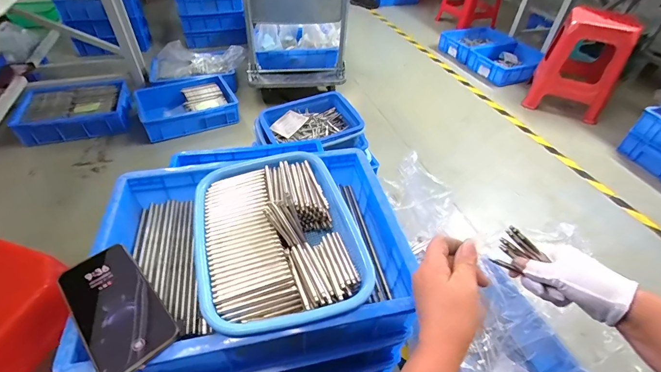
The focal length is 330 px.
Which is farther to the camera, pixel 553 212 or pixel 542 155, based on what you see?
pixel 542 155

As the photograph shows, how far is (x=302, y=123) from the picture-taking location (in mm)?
1098

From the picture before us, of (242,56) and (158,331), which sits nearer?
(158,331)

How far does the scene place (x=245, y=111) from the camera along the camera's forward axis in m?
1.596

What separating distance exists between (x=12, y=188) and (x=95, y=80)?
585 mm

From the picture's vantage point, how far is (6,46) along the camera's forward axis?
161.3cm

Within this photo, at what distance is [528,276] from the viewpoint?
42.9 cm

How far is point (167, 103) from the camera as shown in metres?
1.567

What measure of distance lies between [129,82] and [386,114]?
3.987 ft

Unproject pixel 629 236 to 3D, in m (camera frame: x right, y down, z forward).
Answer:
(1.027, 0.175, 1.150)

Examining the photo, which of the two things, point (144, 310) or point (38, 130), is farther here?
point (38, 130)

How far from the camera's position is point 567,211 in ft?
4.049

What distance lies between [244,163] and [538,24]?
7.348 ft

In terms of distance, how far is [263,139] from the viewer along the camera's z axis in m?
1.043

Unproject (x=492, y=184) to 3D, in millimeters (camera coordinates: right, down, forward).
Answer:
(669, -6, 1376)

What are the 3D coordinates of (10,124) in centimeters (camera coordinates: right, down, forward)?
(-125.5, -24.1, 129.1)

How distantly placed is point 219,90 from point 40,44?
1.040 meters

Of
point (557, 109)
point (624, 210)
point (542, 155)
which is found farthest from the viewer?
point (557, 109)

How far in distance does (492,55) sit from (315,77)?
1053 mm

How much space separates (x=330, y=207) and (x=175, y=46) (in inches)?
64.98

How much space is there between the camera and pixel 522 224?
1362 millimetres

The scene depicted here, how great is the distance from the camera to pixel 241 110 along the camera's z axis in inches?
63.82

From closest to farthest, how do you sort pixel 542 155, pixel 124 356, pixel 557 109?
1. pixel 124 356
2. pixel 542 155
3. pixel 557 109
